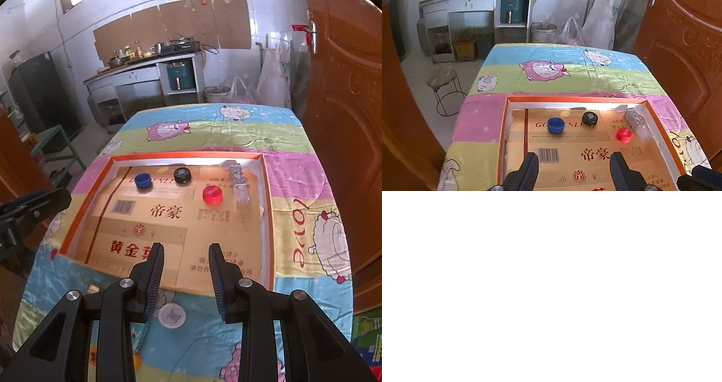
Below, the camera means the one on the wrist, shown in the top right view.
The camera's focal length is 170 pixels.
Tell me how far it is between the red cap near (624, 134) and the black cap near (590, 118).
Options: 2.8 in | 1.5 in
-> 2.8 in
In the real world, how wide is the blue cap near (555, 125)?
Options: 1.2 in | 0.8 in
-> 1.2 in
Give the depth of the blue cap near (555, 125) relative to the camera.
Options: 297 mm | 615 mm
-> 297 mm
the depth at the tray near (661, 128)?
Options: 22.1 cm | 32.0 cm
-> 32.0 cm
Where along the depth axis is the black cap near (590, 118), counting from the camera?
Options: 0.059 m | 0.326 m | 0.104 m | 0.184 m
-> 0.326 m
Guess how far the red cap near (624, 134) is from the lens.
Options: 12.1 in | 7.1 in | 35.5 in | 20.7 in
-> 12.1 in
